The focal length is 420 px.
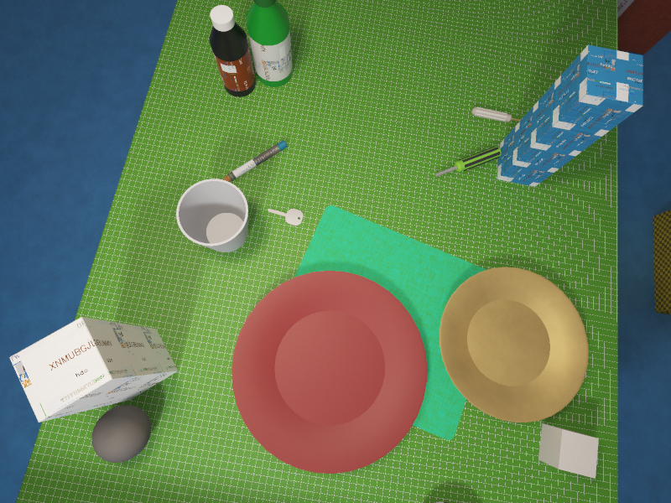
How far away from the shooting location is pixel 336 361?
588 millimetres

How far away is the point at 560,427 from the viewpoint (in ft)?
1.929

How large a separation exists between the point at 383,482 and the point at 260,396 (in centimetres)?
20.1

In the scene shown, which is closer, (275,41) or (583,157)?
(275,41)

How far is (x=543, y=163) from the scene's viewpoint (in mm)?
602

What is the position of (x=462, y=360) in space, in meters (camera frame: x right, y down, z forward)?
(0.181, 0.155, 0.593)

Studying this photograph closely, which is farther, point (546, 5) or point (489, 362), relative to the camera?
point (546, 5)

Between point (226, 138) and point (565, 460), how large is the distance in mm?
662

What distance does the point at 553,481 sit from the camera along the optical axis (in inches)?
22.45

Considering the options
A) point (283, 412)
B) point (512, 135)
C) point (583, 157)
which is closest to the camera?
point (283, 412)

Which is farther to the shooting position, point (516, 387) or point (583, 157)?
point (583, 157)

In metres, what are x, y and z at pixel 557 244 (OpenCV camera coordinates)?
(0.348, -0.011, 0.654)

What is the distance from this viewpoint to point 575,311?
0.607 m

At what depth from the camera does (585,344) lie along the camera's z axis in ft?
1.958

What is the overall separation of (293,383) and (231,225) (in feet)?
0.813

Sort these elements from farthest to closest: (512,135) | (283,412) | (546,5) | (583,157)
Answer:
1. (546,5)
2. (583,157)
3. (512,135)
4. (283,412)

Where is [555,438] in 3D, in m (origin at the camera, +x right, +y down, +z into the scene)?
(0.290, 0.247, 0.550)

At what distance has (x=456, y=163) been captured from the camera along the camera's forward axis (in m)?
0.662

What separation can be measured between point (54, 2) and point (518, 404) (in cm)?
221.5

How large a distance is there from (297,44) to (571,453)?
740mm

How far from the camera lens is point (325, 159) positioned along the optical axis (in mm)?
667

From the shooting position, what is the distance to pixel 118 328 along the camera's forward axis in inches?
18.37

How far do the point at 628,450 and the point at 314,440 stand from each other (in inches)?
55.86
